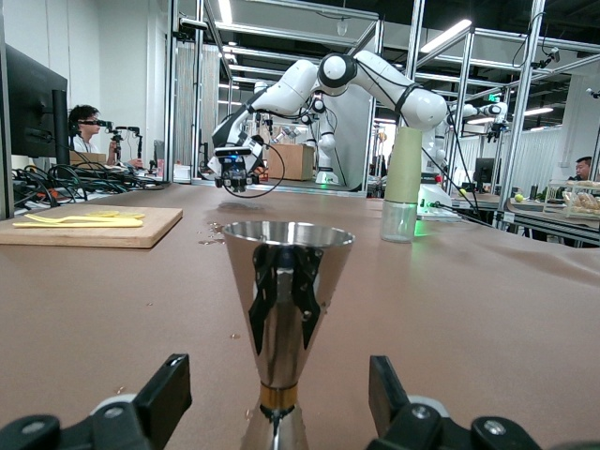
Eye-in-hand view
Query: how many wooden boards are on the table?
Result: There is one wooden board on the table.
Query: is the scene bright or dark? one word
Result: Bright
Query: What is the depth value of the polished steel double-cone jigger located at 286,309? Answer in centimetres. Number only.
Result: 11.8
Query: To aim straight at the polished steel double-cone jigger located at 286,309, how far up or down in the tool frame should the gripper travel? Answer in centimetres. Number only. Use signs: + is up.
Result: 4.0
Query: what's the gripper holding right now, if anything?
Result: nothing, jaws are open
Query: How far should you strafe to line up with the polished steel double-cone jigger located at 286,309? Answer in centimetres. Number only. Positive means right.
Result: 0.5
